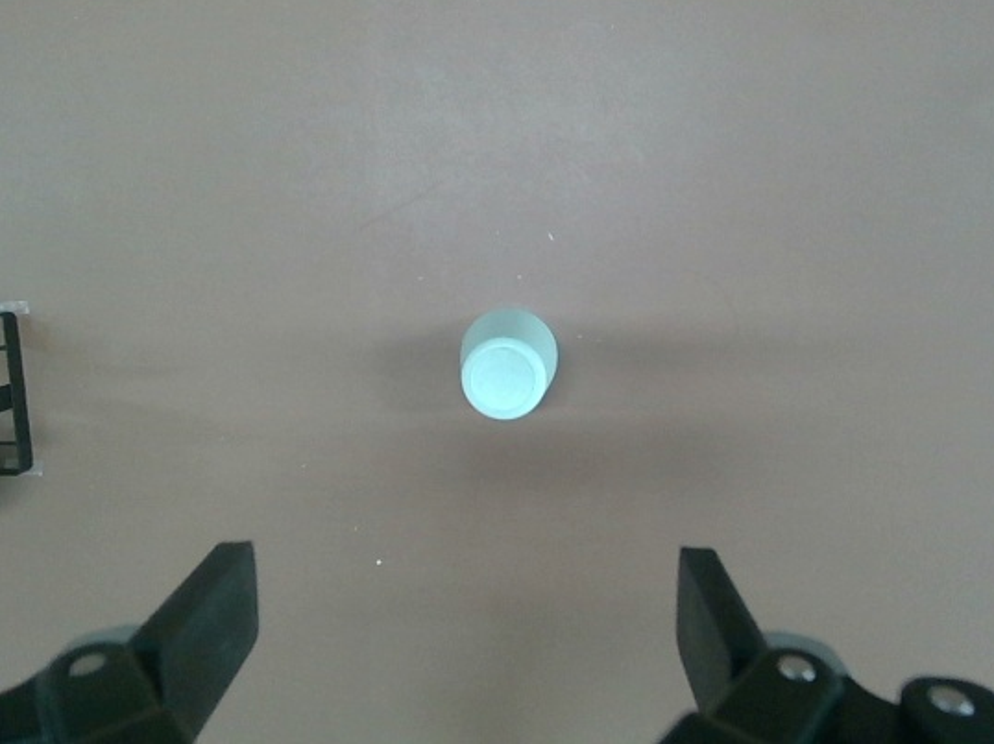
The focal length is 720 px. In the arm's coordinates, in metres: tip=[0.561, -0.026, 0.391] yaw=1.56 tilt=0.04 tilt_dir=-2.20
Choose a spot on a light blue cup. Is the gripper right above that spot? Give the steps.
Light blue cup: pixel (510, 348)
Spot straight below the gripper: (517, 351)
Gap right in the image ≈ -0.005 m
Gap up in the image ≈ 0.002 m
Image right, in the arm's axes = (cos(yaw), sin(yaw)) = (cos(1.56), sin(1.56)) = (0.011, 1.000)
Image up, in the arm's axes = (-sin(yaw), cos(yaw)) = (-1.000, 0.011)
Move = gap right · image right + gap up · image up = -0.005 · (0.011, 1.000) + 0.002 · (-1.000, 0.011) = (-0.002, -0.005) m
Target = tip + move = (0.561, -0.026) + (-0.002, -0.005) = (0.559, -0.031) m
Length of the move = √((-0.002)² + (-0.005)²) = 0.005 m
Lined up (within 0.02 m)? 0.005 < 0.02, so yes
